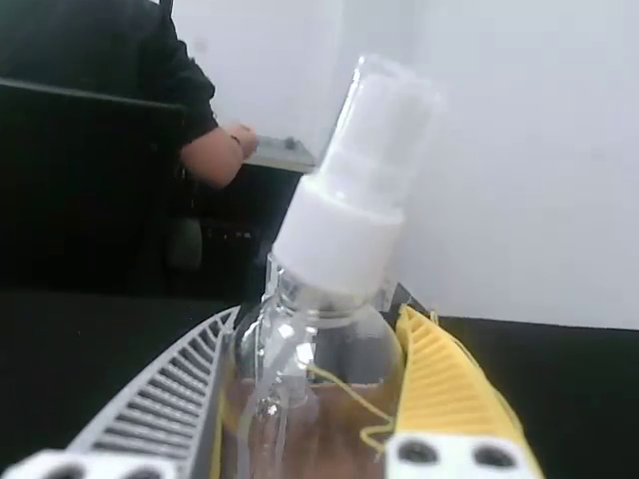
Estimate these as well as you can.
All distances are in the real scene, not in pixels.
Please determine how far apart the spot at (470, 283) and the spot at (308, 107) are.
42.1 inches
Please determine how far apart the spot at (424, 243) and the spot at (136, 440) are.
49.5 inches
Please determine how far apart the spot at (575, 338) and the spot at (608, 70) are.
20.0 inches
Please tell me the depth of the spot at (608, 70) as seen from the camera.
31.4 inches
